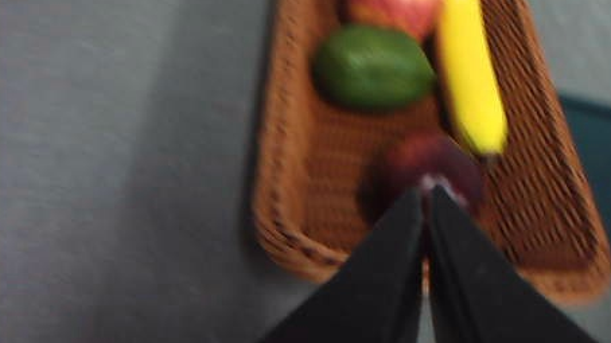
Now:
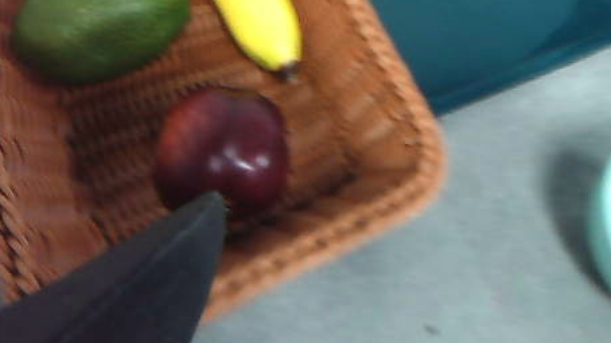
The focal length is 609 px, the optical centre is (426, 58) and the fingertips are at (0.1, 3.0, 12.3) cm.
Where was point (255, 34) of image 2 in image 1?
[474, 119]
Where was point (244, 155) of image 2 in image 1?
[451, 188]
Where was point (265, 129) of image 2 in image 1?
[473, 178]
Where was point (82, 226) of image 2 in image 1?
[300, 203]
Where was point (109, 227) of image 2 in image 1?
[311, 214]
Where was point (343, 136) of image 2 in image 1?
[508, 234]
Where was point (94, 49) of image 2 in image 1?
[368, 77]
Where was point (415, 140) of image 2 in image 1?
[587, 245]
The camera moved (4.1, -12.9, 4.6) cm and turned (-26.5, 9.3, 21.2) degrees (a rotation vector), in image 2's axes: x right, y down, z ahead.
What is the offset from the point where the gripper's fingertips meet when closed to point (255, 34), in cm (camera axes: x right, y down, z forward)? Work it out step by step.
Match in image 1: (474, 119)
Lens distortion: small
With the camera's turn undone = (474, 119) rotated by (26.5, -9.3, -21.2) degrees = (340, -171)
Disparity in y = -171 - 34 = -205 px
Pixels from centre = -171 - 58 = -229 px
Depth = (focal length × move down - pixels from centre × move ahead) / disparity = (609 × (-12.9) - (-229) × 4.6) / (-205) = (-7856.1 - (-1053.4)) / (-205) = -6802.7 / (-205) = 33.2 cm
Right of the camera = (x - centre x) × depth / focal length = (255 - 426) × 33.2 / 609 = -9.3 cm
Down from the camera = (y - centre y) × depth / focal length = (34 - 58) × 33.2 / 609 = -1.3 cm
Offset = (right, down, depth) - fingertips = (-9.3, -1.3, 33.2) - (0.1, 3.0, 12.3) = (-9.4, -4.3, 20.9) cm
Between the fingers? no
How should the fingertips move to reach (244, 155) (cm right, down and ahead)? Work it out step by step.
Match in image 1: (451, 188)
Lens distortion: small
With the camera's turn undone = (451, 188) rotated by (26.5, -9.3, -21.2) degrees = (345, -92)
Disparity in y = -92 - 155 = -247 px
Pixels from centre = -92 - 58 = -150 px
Depth = (focal length × move down - pixels from centre × move ahead) / disparity = (609 × (-12.9) - (-150) × 4.6) / (-247) = (-7856.1 - (-690)) / (-247) = -7166.1 / (-247) = 29.0 cm
Right of the camera = (x - centre x) × depth / focal length = (244 - 426) × 29.0 / 609 = -8.7 cm
Down from the camera = (y - centre y) × depth / focal length = (155 - 58) × 29.0 / 609 = 4.6 cm
Offset = (right, down, depth) - fingertips = (-8.7, 4.6, 29.0) - (0.1, 3.0, 12.3) = (-8.8, 1.6, 16.7) cm
Between the fingers? no
